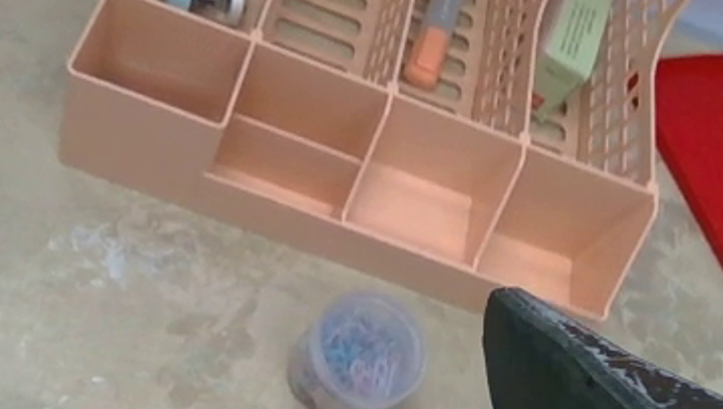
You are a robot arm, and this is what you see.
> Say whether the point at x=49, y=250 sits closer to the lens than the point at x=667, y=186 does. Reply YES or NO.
YES
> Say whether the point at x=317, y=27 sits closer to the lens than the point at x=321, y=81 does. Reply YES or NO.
NO
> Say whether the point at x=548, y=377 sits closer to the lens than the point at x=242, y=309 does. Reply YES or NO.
YES
